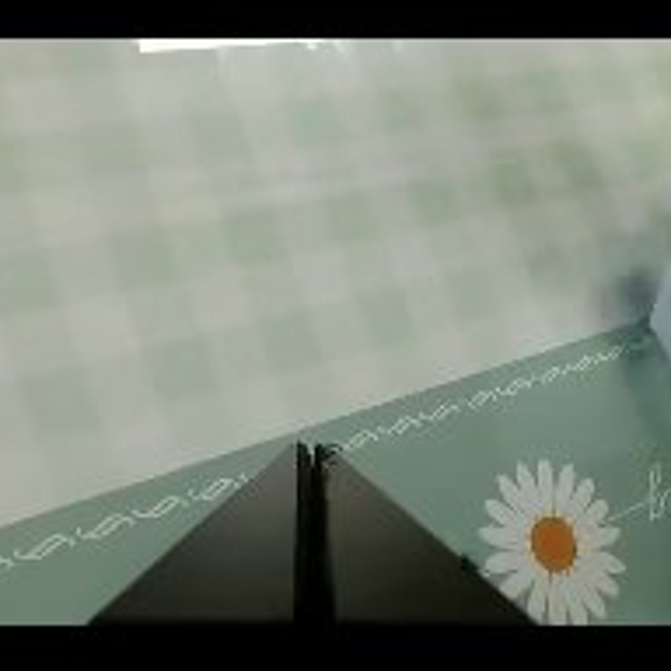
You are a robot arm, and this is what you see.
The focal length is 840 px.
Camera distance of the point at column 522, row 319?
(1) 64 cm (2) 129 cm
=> (1)
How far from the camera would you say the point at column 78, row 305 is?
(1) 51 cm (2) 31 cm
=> (1)
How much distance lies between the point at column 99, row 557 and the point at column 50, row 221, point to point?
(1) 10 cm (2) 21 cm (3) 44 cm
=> (2)
